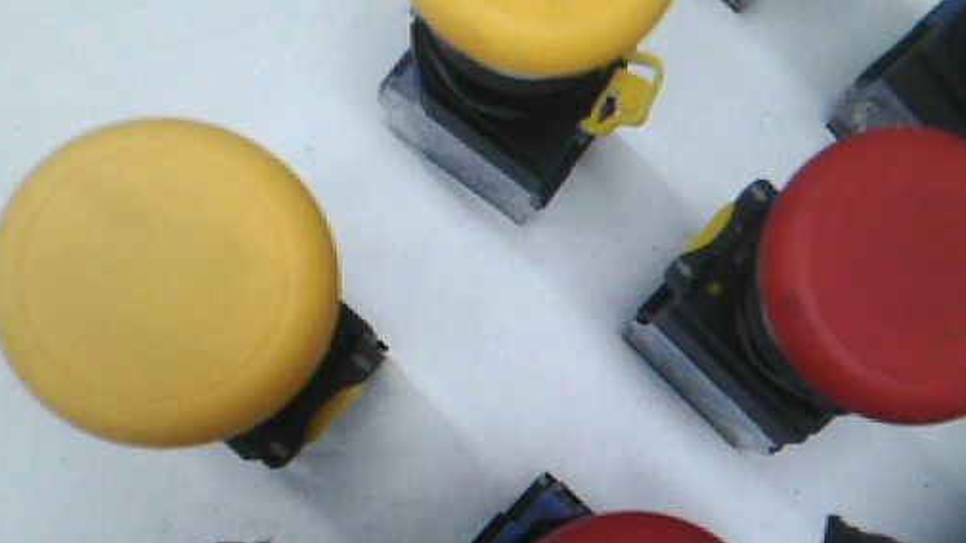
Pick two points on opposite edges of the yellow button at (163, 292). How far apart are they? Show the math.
Actual span ≈ 3.7 cm
Opposite edges: (163, 119), (163, 446)
Span in pixels = 446 - 119 = 327 px
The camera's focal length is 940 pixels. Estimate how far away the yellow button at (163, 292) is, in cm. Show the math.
Distance from the camera = focal length * actual span / span in pixels = 940 * 3.7 / 327 = 10.6 cm
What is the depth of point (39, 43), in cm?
17.8
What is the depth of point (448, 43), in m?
0.131
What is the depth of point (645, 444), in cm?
18.7
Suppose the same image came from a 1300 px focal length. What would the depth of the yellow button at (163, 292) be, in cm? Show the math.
Distance from the camera = focal length * actual span / span in pixels = 1300 * 3.7 / 327 = 14.7 cm
